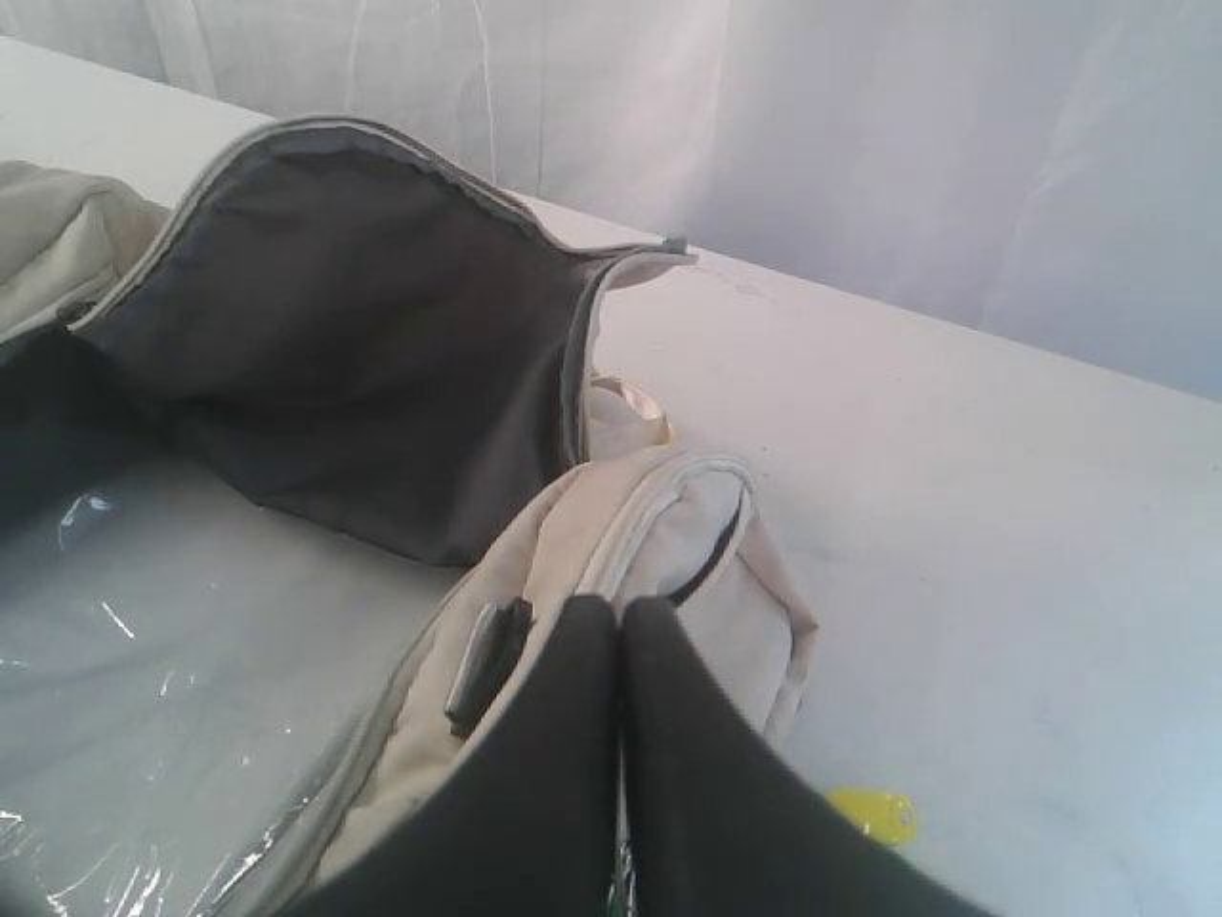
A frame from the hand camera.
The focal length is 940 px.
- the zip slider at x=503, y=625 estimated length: 2 in.
